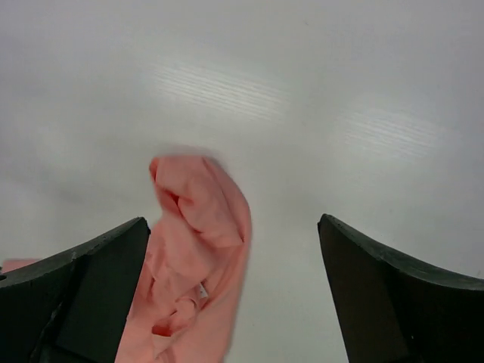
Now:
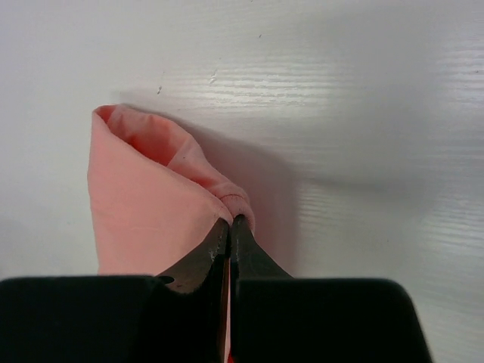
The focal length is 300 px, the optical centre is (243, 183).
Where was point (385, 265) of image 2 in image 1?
[438, 111]
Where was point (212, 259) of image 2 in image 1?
on the gripper
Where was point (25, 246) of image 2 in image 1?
[114, 90]
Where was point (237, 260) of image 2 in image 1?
on the gripper
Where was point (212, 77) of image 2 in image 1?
out of view
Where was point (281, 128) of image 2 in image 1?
[406, 27]
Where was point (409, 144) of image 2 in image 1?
[469, 46]
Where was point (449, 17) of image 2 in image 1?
out of view
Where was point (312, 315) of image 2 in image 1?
on the gripper
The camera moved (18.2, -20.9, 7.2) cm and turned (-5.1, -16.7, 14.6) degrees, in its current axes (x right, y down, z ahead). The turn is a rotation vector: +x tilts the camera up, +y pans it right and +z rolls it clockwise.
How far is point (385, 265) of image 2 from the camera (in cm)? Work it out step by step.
Same point in image 1: (438, 111)
Lens distortion: small
Without the rotation = (438, 111) rotated by (5.1, 16.7, -14.6) degrees = (568, -20)
Shift in y = -20 - 265 = -285 px
Pixels from centre = -20 - 183 = -203 px
Depth = (focal length × move down - pixels from centre × move ahead) / shift = (300 × (-20.9) - (-203) × 7.2) / (-285) = (-6270 - (-1461.6)) / (-285) = -4808.4 / (-285) = 16.9 cm
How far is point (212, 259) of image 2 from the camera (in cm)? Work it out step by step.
Same point in image 1: it moves with the camera, so can't triangulate
Estimated depth ≈ 9.1 cm
